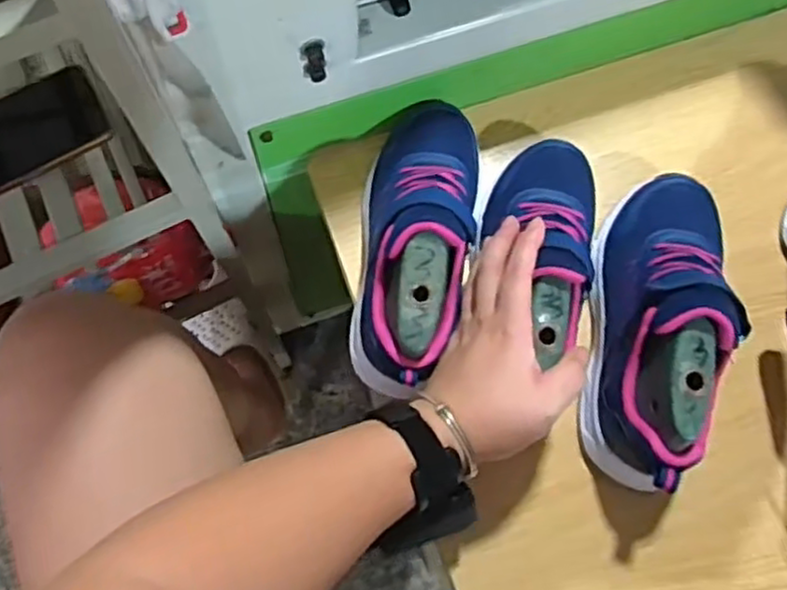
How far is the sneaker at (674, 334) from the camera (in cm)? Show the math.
Edge pixels: (682, 175), (651, 493)
Real size across the view ≈ 23.7 cm
Size in pixels = √((682 - 651)² + (493 - 175)²) = 320 px
Focal length ≈ 700 px
Distance from the camera = focal length · real size / size in pixels = 700 · 23.7 / 320 = 51.8 cm
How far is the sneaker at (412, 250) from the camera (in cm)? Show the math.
Edge pixels: (433, 103), (400, 399)
Real size across the view ≈ 23.2 cm
Size in pixels = √((433 - 400)² + (399 - 103)²) = 298 px
Distance from the camera = focal length · real size / size in pixels = 700 · 23.2 / 298 = 54.5 cm
